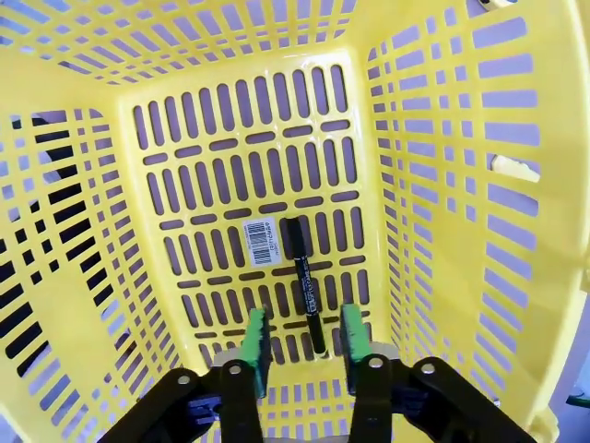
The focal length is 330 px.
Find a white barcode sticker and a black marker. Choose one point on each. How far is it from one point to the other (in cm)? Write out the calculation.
White barcode sticker: at (263, 242), depth: about 25.9 cm
Black marker: at (304, 289), depth: about 26.0 cm
Difference in the image plane: about 4.9 cm
Depth difference = 26.0 - 25.9 = 0.1 cm
Total distance = sqrt(difference in the image plane^2 + depth difference^2) = sqrt(4.9^2 + 0.1^2) = 4.9 cm
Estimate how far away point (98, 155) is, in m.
0.20
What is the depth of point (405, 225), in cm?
21.1
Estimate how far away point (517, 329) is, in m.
0.11
